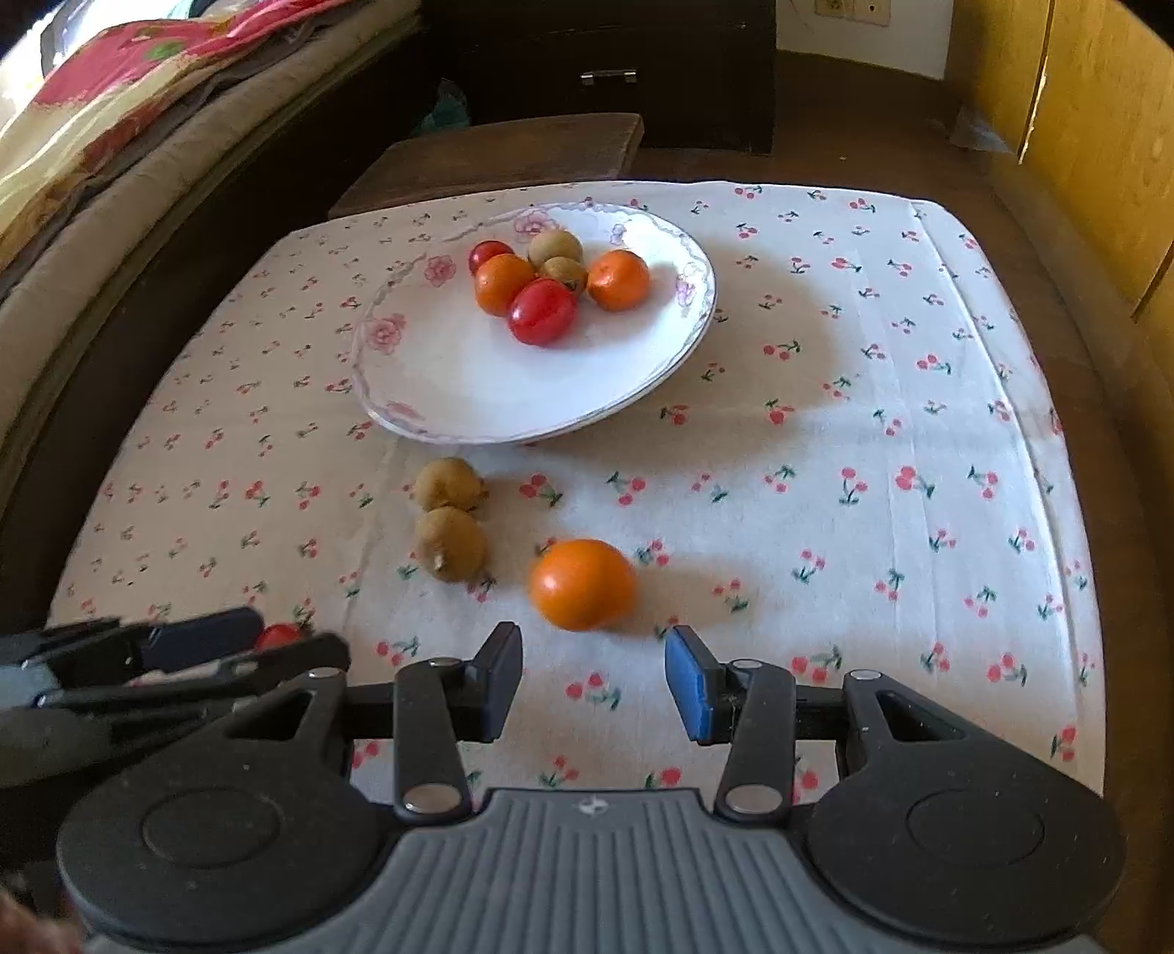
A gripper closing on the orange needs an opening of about 3.8 centimeters.
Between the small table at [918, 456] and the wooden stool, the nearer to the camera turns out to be the small table.
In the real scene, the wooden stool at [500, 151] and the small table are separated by 43.2 centimeters, point to point.
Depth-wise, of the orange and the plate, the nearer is the orange.
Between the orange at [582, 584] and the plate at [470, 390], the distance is 13.2 centimeters.
